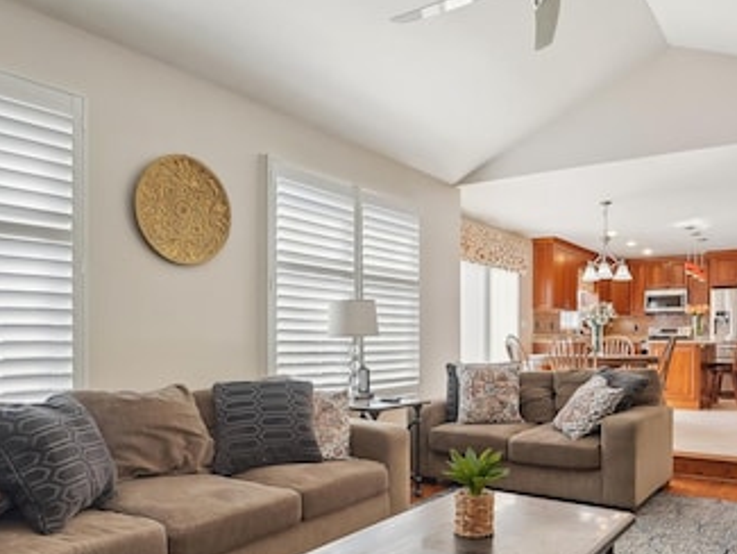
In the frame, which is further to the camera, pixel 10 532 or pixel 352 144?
pixel 352 144

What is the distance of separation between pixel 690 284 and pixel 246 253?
8.58 m

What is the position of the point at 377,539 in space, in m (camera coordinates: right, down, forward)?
(0.04, 0.84, 1.94)

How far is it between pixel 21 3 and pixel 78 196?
2.81ft

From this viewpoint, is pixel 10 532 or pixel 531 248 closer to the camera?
pixel 10 532

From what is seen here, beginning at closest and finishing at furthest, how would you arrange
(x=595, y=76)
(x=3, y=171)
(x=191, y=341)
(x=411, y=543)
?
(x=411, y=543), (x=3, y=171), (x=191, y=341), (x=595, y=76)

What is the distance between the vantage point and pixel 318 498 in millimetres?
2842

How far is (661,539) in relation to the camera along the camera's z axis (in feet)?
9.91

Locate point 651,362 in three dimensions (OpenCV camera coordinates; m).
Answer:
(3.30, 0.99, 6.82)

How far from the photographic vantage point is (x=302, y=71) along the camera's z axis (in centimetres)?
394

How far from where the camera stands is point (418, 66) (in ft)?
13.4

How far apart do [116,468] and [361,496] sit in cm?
111

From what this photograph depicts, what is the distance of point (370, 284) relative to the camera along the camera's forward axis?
488cm

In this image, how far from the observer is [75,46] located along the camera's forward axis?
332 centimetres

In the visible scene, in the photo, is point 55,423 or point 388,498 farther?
point 388,498

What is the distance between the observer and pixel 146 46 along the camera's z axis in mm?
3544

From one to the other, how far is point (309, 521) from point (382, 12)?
2688mm

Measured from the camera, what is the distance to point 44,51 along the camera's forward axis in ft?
10.5

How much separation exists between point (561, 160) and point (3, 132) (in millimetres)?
3845

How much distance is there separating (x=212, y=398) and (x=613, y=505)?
7.92 feet

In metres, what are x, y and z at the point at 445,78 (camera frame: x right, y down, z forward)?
(0.54, -1.31, 4.26)

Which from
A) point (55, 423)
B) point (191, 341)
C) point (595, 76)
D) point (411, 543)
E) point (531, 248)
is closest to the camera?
point (411, 543)

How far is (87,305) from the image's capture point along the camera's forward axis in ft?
10.7
